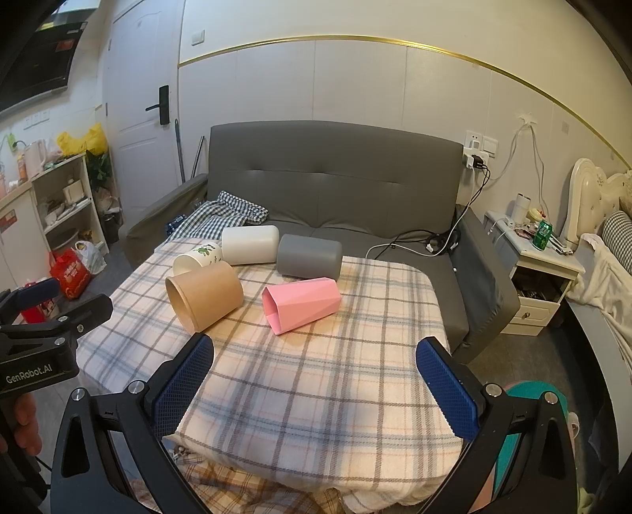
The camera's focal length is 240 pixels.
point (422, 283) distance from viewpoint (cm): 42.0
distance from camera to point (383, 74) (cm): 75.1
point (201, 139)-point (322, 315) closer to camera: point (322, 315)
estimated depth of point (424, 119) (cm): 81.8
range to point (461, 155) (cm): 77.3
